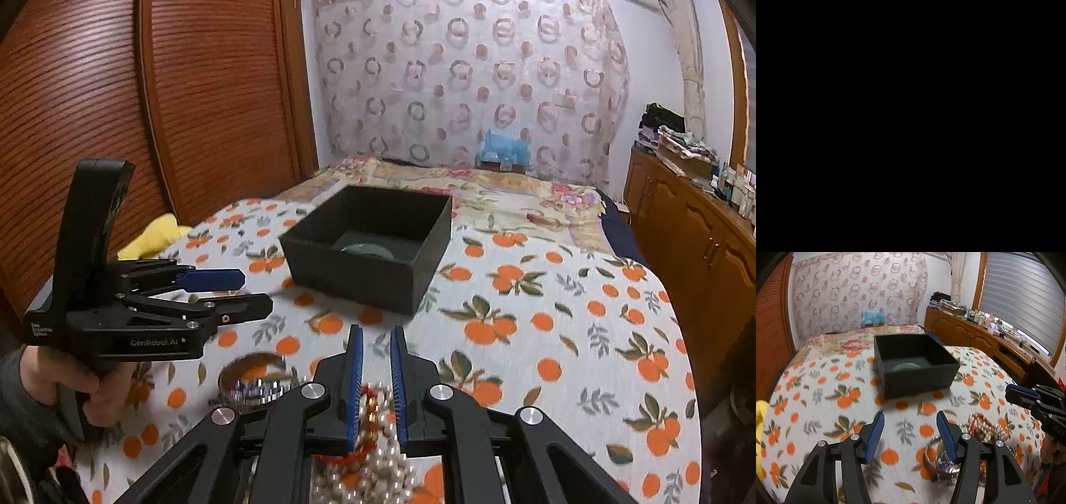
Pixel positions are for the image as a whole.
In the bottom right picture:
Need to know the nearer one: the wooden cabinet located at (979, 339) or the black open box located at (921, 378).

The black open box

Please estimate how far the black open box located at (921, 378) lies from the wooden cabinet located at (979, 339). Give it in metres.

About 1.370 m

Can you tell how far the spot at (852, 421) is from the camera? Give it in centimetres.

About 14.6 cm

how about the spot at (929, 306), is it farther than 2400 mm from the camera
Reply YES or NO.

NO

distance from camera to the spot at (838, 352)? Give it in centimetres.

About 79.8 cm

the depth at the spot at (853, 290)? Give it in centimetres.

About 124.1 cm

